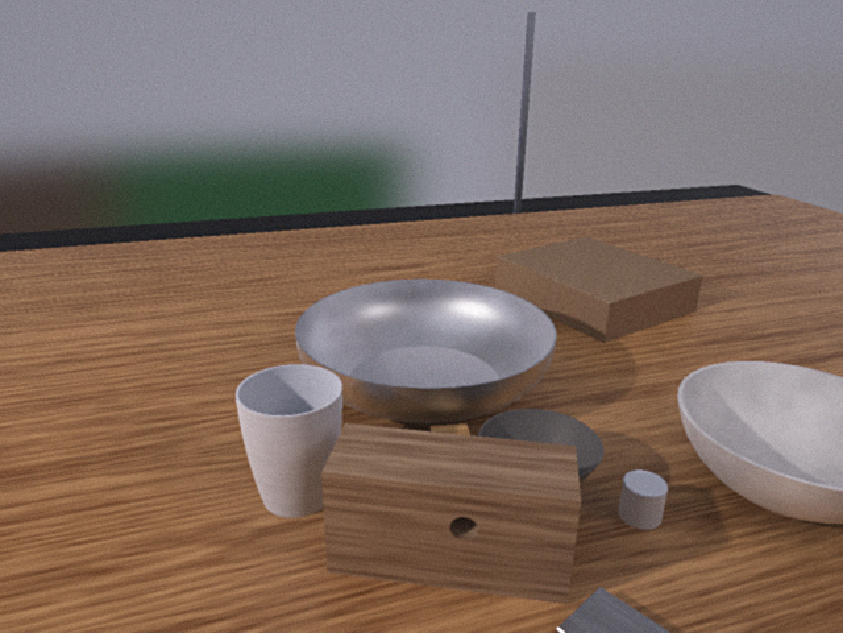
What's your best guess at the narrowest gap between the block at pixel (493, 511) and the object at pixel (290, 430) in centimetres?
1
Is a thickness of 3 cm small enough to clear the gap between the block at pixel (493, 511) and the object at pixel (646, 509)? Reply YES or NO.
YES
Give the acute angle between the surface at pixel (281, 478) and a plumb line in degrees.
8
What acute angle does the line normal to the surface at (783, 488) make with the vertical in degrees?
71
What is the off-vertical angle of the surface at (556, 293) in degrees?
0
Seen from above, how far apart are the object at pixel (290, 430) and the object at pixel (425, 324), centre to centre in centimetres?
20
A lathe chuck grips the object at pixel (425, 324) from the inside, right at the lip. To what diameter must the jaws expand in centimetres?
25
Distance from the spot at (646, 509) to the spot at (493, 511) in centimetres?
14
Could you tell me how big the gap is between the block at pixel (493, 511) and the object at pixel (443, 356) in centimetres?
8
